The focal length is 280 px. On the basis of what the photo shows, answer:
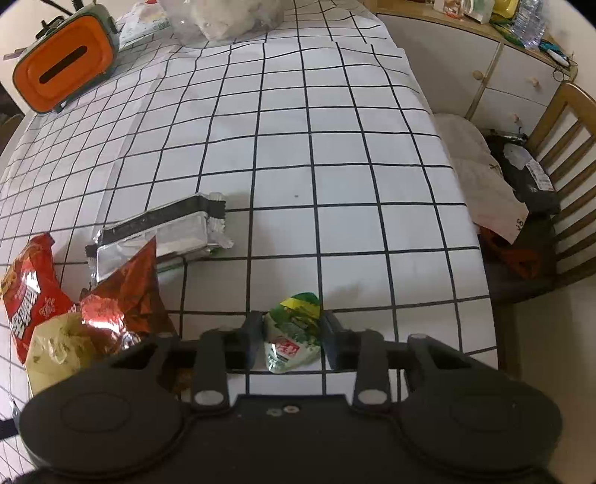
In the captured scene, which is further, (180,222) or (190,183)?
(190,183)

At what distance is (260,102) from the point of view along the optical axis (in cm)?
25.2

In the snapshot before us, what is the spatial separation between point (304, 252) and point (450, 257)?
107 millimetres

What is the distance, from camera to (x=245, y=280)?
0.18 meters

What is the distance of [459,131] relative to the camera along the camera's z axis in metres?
0.51

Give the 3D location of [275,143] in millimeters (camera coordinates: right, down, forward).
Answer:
(-15, -96, 227)

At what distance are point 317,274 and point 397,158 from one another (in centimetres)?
12.2

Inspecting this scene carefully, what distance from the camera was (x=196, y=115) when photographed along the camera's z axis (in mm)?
252

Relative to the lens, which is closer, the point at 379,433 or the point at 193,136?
the point at 379,433

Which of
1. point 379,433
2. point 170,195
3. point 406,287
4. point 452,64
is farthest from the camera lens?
point 452,64

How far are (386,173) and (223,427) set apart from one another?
0.687ft

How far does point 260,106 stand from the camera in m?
0.25

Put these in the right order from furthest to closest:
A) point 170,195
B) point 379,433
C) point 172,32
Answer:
1. point 172,32
2. point 170,195
3. point 379,433

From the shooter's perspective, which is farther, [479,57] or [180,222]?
[479,57]

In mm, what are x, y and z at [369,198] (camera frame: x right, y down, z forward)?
(58, -41, 201)

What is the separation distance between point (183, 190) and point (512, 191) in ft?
2.12

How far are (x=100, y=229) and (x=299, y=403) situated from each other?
24.2cm

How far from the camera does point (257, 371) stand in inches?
6.34

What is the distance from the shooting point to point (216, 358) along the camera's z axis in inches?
2.90

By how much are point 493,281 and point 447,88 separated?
43.5 centimetres

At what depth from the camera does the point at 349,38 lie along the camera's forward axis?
0.30m

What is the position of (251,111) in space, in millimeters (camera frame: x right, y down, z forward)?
(-41, -140, 247)

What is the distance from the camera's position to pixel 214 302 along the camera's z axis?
0.18 meters
